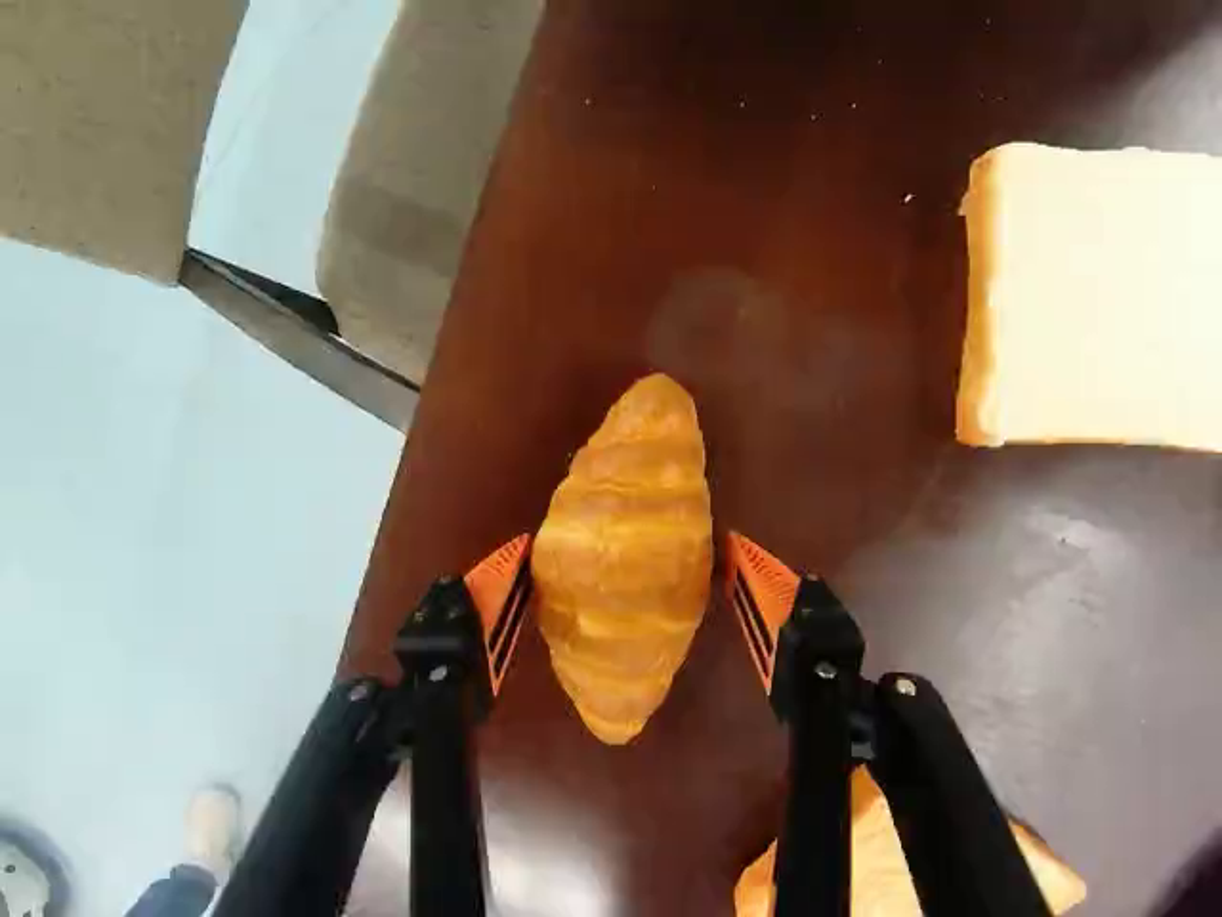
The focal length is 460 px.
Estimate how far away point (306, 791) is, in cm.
9.3
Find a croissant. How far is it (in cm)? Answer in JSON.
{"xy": [621, 562], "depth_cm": 15.2}
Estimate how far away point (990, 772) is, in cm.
20.3
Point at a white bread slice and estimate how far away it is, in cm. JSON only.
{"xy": [1093, 344], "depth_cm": 16.7}
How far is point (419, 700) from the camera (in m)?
0.11
